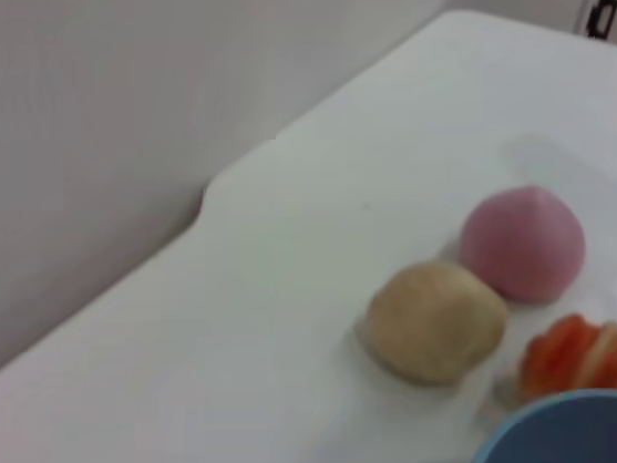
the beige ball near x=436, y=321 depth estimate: 11.6 inches
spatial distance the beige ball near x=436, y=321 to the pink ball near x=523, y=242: 3.1 inches
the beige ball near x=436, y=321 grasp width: 2.2 inches
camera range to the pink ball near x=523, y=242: 13.4 inches
